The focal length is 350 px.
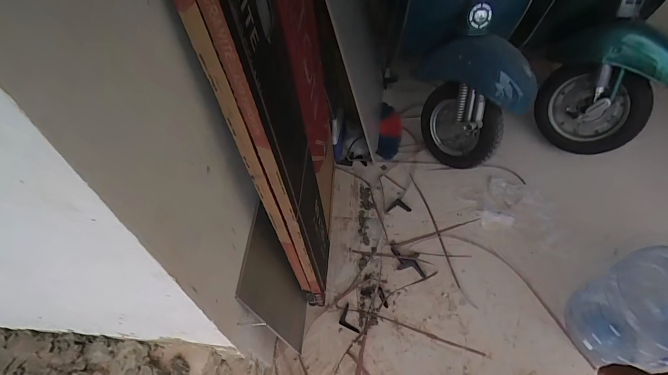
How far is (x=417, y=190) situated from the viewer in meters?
1.55

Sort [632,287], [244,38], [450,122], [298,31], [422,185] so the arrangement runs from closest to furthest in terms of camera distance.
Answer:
1. [244,38]
2. [298,31]
3. [632,287]
4. [450,122]
5. [422,185]

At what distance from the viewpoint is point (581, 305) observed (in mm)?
1174

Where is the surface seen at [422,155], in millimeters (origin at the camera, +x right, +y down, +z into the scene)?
(425, -155, 1698)

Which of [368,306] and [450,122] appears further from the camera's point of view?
[450,122]

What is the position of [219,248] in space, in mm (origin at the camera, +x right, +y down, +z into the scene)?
(-228, 122, 701)

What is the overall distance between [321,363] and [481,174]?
3.387ft

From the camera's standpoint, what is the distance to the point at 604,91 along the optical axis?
1.39 meters

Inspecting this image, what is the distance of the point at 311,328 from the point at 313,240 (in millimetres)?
289

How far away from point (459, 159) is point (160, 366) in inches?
51.01

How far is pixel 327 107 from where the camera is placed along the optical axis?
146.2 cm

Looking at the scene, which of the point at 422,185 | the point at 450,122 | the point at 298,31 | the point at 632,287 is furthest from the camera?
the point at 422,185

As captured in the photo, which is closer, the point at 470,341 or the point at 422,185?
the point at 470,341

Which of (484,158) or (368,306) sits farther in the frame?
(484,158)

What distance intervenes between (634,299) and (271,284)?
3.674 ft

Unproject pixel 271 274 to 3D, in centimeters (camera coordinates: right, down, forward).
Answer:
(-17.8, 24.8, 100.8)

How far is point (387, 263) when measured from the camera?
4.323 ft

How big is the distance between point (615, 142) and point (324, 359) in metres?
1.47

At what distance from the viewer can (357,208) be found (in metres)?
1.49

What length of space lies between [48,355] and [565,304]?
1476 millimetres

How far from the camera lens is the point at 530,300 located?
4.017 ft

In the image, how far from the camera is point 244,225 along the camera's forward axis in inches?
28.24

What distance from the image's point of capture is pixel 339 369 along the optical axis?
1.10 meters
